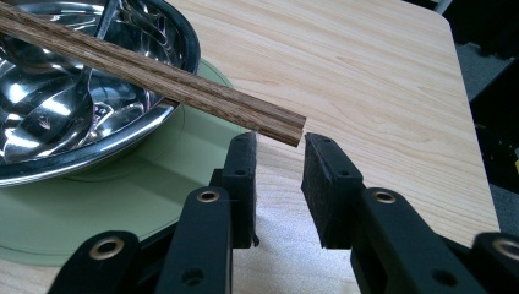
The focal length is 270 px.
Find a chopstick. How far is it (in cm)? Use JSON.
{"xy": [262, 116], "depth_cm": 9.9}
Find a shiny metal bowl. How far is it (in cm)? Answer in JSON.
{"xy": [149, 30], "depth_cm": 15.4}
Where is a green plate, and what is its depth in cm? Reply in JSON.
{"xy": [125, 195], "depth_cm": 13.2}
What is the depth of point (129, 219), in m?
0.126
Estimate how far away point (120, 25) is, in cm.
15.5
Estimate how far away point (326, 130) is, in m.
0.186
